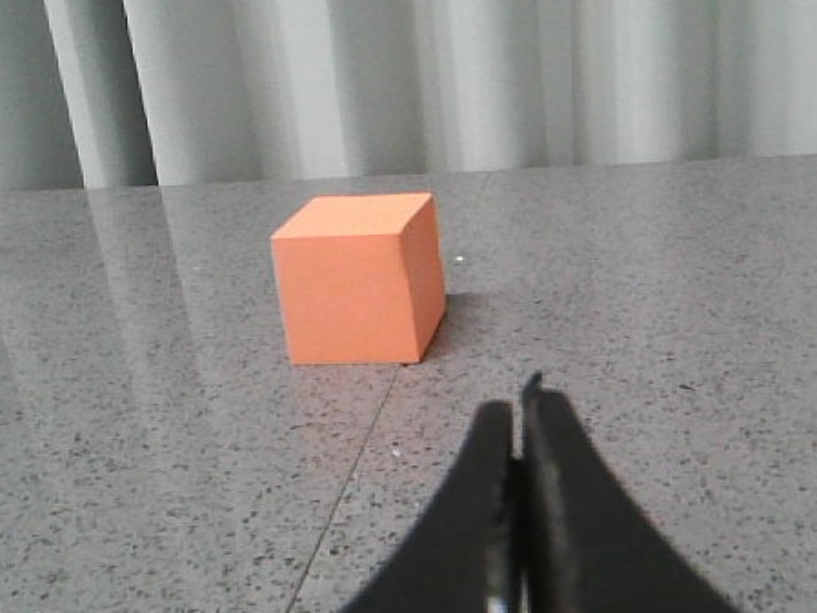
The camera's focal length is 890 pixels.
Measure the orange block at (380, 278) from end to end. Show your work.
Physical size ≈ 8.2 cm
Edges: (276, 283), (444, 276)
Size in the image = √((444 - 276)² + (283 - 276)²) = 168 px
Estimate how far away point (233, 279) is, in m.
0.520
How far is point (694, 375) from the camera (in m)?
0.367
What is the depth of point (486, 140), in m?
0.699
